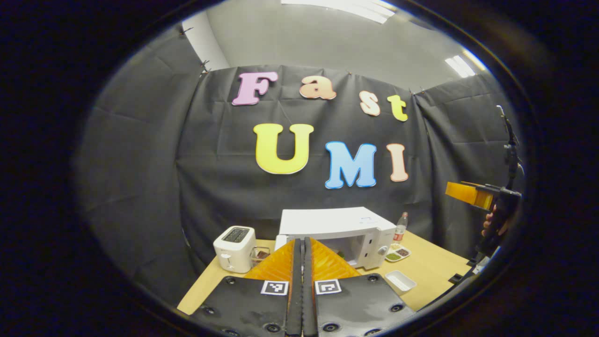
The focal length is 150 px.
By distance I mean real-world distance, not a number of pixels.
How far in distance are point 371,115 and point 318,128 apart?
43.4cm

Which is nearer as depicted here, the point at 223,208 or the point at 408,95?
the point at 223,208

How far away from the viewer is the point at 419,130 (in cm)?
94.7

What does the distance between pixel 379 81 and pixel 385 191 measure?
40.42 inches

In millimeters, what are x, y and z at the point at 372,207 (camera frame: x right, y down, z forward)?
(498, 272, 915)

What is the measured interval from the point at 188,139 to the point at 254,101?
511 mm

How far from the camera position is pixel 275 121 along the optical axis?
875mm

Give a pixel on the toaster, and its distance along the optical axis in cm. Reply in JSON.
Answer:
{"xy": [234, 242], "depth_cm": 48.7}

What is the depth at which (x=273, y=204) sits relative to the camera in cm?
82.9

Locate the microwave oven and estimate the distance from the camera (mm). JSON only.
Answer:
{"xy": [339, 234], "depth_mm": 456}

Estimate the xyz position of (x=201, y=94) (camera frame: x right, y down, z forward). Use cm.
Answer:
(-67.3, -60.6, 73.4)

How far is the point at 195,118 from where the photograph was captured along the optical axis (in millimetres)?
731

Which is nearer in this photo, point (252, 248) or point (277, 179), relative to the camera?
point (252, 248)

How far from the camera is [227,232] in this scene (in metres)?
0.56

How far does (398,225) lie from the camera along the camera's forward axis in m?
0.66

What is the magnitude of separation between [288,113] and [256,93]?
0.29 metres

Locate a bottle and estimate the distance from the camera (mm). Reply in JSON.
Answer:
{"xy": [400, 226], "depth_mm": 639}

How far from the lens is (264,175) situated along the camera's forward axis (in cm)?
83.1

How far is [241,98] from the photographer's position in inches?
33.03

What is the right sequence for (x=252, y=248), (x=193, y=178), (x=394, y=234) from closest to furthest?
(x=394, y=234) → (x=252, y=248) → (x=193, y=178)
